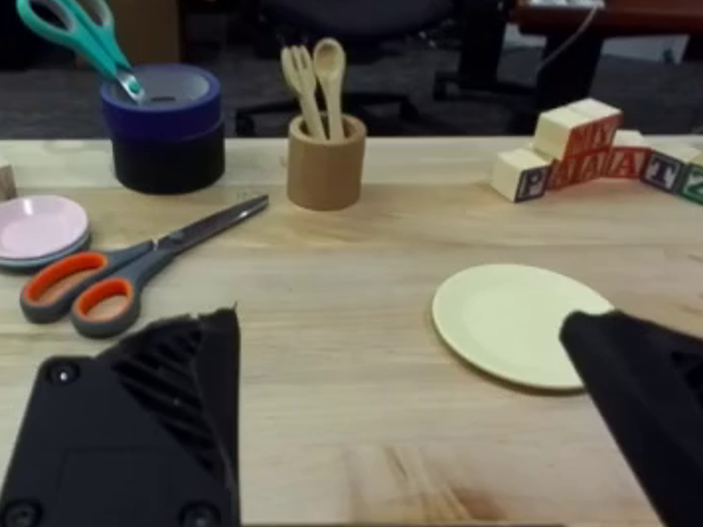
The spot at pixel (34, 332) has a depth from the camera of 0.42 metres.
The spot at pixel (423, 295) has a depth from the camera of 0.49 metres.
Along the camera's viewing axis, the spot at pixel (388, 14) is 2.10 metres out.
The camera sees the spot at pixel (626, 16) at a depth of 1.41 metres.
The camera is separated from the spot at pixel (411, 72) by 3.16 metres.
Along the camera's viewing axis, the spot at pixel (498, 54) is 2.95 metres out.
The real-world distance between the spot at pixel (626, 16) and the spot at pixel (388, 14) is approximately 0.84 metres.
